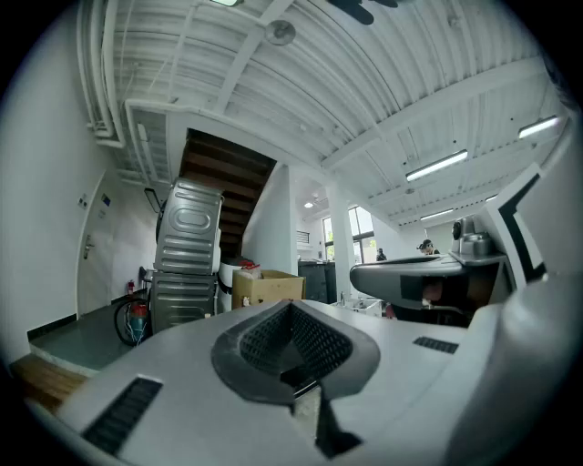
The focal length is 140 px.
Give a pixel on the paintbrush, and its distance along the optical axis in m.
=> No paintbrush in view.
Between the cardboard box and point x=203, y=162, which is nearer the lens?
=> cardboard box
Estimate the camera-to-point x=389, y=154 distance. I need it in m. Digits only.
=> 1.82
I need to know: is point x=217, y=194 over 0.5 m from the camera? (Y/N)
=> Y.
